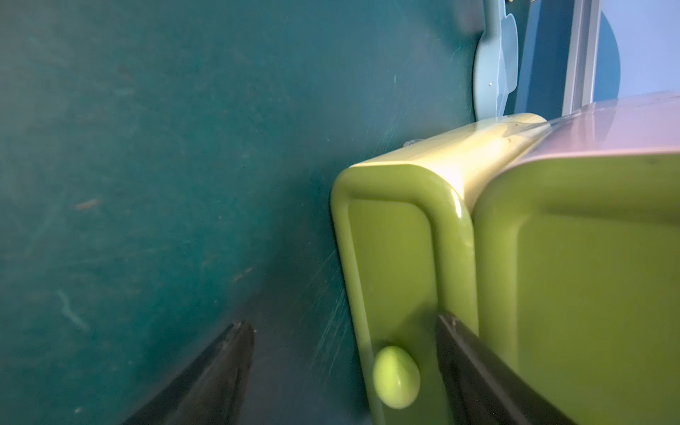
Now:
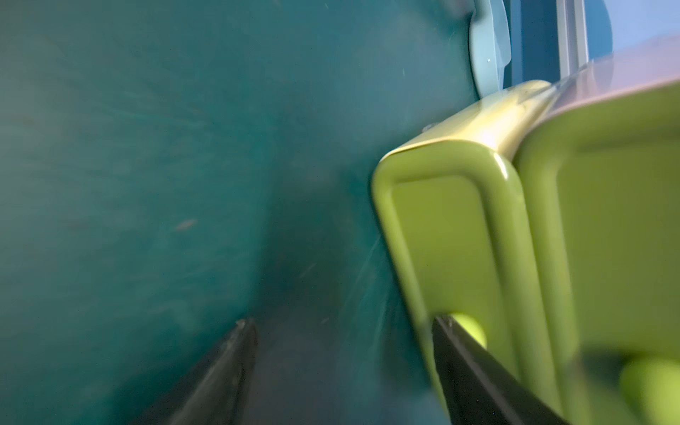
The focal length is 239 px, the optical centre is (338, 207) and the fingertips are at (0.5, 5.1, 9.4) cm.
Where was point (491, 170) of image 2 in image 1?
[444, 207]
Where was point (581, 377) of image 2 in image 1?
out of view
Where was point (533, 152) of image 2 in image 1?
[497, 198]
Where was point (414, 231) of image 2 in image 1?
[365, 252]
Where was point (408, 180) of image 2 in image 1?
[365, 198]
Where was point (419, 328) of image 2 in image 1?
[362, 351]
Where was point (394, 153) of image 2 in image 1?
[355, 167]
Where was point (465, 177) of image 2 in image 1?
[419, 208]
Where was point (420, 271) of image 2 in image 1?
[367, 294]
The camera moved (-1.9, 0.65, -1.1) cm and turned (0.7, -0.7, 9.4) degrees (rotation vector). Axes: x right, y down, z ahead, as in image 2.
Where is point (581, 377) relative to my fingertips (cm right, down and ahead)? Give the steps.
Same point in image 1: out of view, so can't triangulate
Depth by eye: about 11.2 cm
Right of the camera: about 11.5 cm
Down from the camera: about 7.5 cm
From the fingertips = (right, down, depth) - fingertips = (11.5, 7.5, 11.2) - (0.5, 5.1, 9.4) = (11.0, 2.4, 1.8) cm
Between the fingers? no
